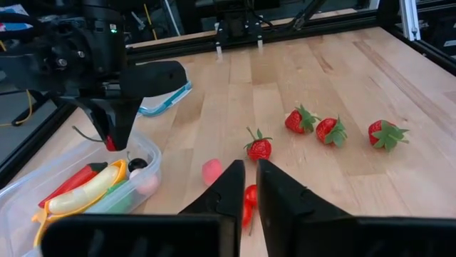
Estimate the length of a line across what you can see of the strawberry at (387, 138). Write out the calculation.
Actual size ≈ 3.0 cm
Endpoints: (385, 148), (391, 123)
Apparent size = √((391 - 385)² + (148 - 123)²) = 26 px
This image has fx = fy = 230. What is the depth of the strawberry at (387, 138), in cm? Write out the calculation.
Distance = focal length × actual size / apparent size = 230 × 3.0 / 26 = 26.5 cm
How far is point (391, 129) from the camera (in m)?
0.265
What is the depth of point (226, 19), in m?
0.586
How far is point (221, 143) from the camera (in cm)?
33.8
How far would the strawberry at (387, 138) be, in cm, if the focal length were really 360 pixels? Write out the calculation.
Distance = focal length × actual size / apparent size = 360 × 3.0 / 26 = 41.5 cm
